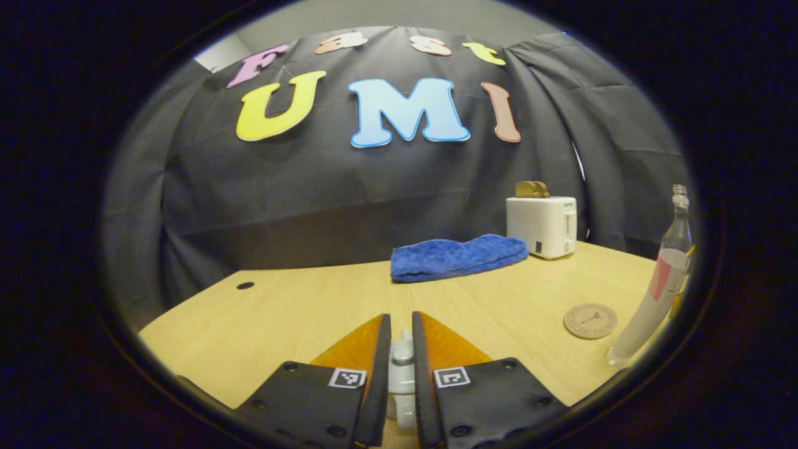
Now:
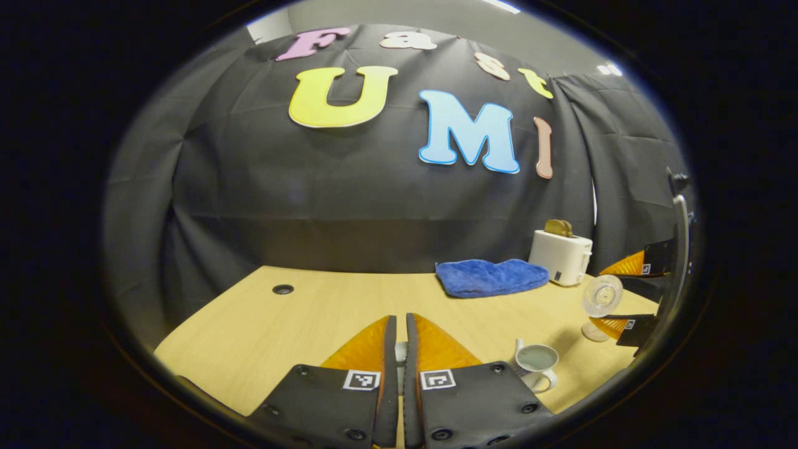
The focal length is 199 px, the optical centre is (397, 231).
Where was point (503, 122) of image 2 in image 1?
[442, 93]
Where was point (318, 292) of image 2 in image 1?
[274, 286]
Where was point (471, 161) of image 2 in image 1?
[409, 136]
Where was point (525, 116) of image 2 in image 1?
[471, 84]
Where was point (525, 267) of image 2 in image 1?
[499, 241]
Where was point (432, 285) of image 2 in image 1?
[383, 271]
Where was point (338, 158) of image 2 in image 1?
[279, 162]
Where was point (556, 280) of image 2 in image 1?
[538, 253]
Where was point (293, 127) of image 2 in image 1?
[242, 144]
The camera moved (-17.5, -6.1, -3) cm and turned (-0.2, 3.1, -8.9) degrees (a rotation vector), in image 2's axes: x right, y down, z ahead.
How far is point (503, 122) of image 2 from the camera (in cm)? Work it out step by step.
Same point in image 1: (442, 93)
Lens distortion: too large to triangulate
Depth ≈ 55.1 cm
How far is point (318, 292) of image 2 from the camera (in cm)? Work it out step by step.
Same point in image 1: (274, 286)
Lens distortion: too large to triangulate
Depth ≈ 43.9 cm
